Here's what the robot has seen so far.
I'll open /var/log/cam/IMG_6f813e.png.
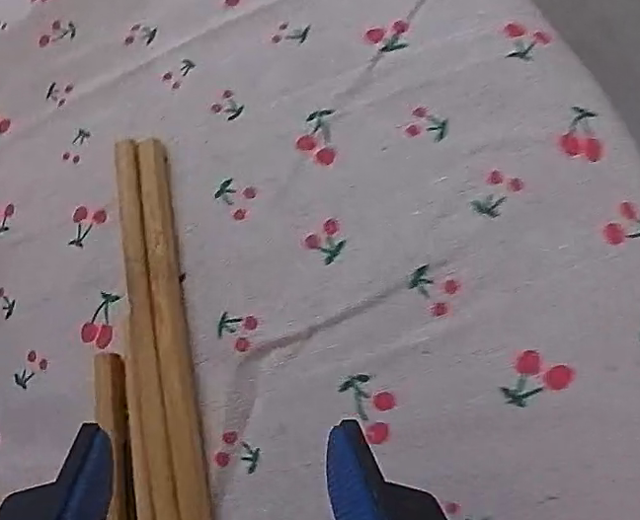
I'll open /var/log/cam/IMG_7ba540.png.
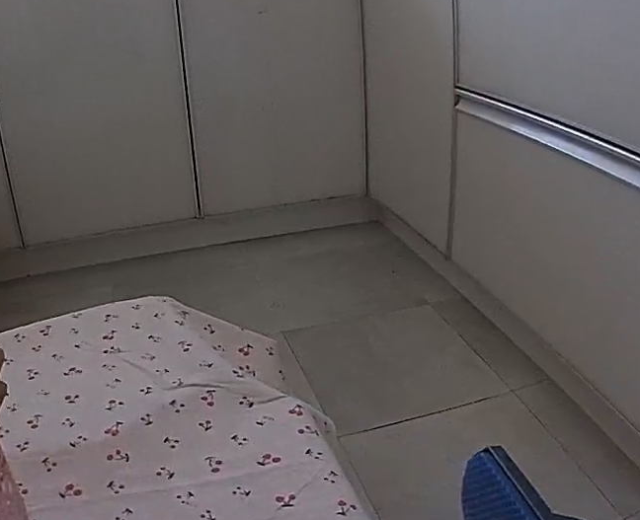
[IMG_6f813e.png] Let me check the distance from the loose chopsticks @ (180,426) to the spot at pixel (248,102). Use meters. 0.101 m
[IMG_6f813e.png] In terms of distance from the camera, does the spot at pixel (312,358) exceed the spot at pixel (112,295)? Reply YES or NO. NO
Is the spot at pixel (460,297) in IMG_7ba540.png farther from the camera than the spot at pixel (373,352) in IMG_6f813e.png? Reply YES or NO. YES
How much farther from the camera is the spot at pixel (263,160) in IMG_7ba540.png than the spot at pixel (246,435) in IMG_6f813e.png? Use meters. 1.194 m
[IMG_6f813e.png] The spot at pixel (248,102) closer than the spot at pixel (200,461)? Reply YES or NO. NO
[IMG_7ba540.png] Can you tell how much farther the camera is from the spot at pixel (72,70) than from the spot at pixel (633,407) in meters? 0.419 m
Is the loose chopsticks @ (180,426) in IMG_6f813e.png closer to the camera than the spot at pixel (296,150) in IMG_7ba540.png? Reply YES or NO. YES
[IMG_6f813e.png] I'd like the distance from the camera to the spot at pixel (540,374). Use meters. 0.139 m
